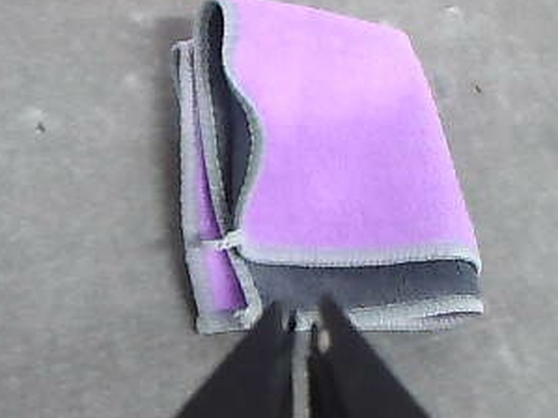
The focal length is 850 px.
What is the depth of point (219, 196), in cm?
30.8
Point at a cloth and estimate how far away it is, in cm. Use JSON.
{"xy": [321, 189], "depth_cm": 32.2}
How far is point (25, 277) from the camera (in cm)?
28.1
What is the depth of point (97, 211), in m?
0.304
